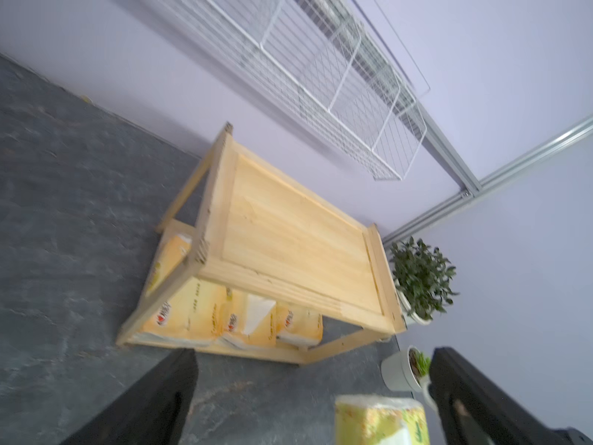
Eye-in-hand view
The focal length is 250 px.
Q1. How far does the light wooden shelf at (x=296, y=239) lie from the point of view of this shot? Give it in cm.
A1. 30.9 cm

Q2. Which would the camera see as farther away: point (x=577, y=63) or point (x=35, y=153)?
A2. point (x=577, y=63)

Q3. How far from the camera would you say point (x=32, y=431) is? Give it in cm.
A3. 25.3 cm

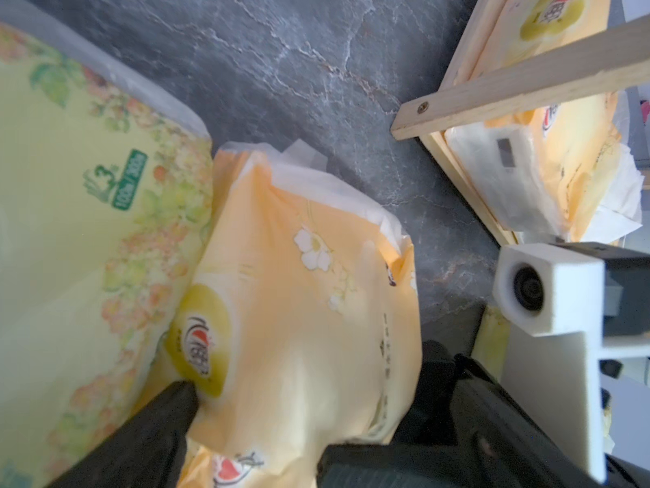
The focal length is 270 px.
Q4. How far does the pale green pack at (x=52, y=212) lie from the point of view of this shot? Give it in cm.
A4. 6.0 cm

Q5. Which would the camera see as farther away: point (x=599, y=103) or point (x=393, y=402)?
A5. point (x=599, y=103)

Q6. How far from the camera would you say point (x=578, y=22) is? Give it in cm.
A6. 12.8 cm

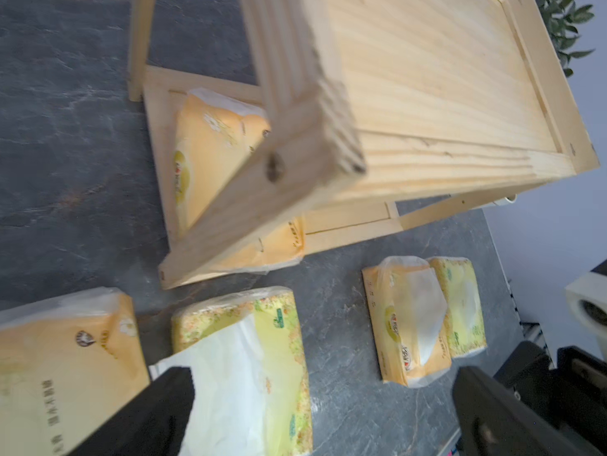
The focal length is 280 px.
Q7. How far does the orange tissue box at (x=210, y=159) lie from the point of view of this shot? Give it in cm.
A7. 21.7 cm

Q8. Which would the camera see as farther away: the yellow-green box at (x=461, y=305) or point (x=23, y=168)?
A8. the yellow-green box at (x=461, y=305)

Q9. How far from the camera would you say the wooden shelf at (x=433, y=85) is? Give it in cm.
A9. 12.1 cm

